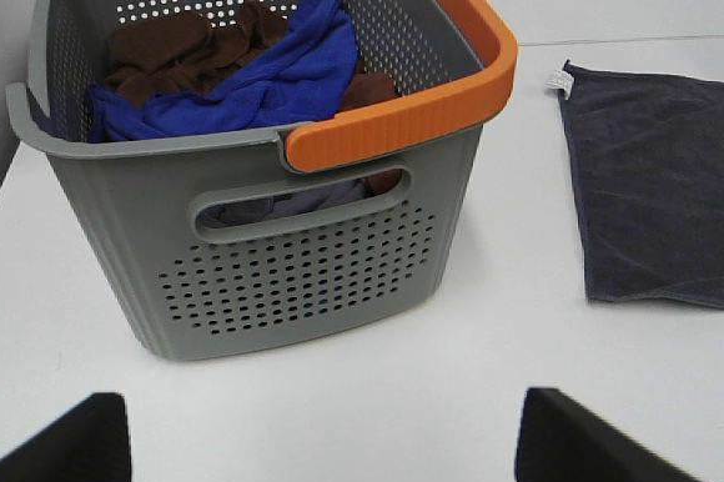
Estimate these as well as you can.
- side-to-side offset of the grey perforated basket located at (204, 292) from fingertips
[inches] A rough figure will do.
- 3 inches to the left
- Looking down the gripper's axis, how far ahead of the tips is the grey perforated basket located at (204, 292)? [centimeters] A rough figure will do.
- 24 centimeters
